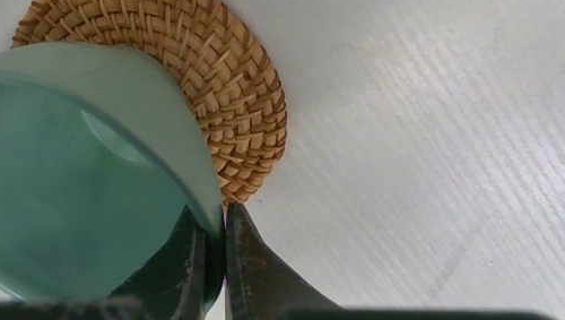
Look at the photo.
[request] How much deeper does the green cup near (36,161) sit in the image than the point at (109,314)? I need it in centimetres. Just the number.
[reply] 12.9
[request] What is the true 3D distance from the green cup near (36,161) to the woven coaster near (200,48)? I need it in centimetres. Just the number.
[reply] 7.0
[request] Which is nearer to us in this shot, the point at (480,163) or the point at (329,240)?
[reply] point at (480,163)
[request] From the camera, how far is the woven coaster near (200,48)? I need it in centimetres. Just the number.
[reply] 16.0
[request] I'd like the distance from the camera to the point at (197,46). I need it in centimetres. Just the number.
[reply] 16.0
